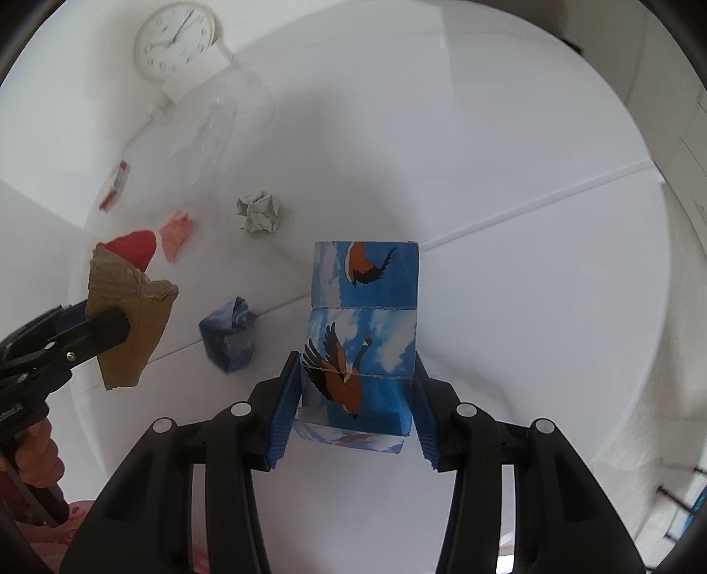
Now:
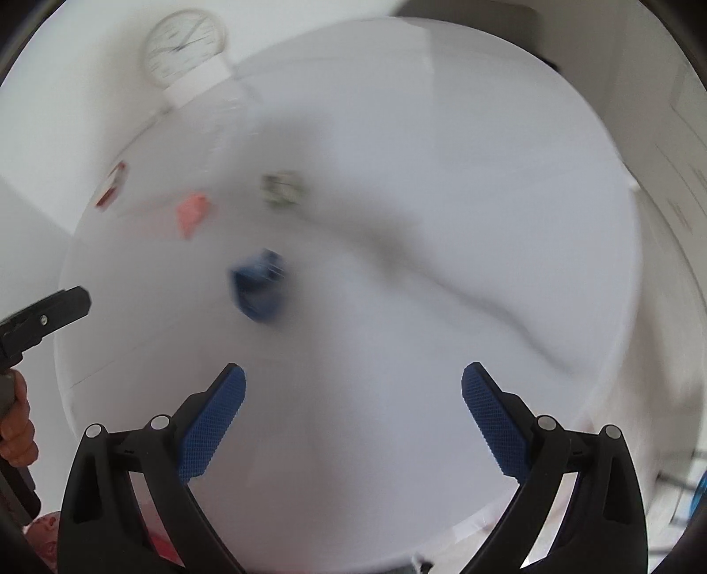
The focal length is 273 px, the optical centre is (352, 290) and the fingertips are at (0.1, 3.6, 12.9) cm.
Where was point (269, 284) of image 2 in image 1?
[234, 334]
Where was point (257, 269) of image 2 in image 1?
[221, 320]
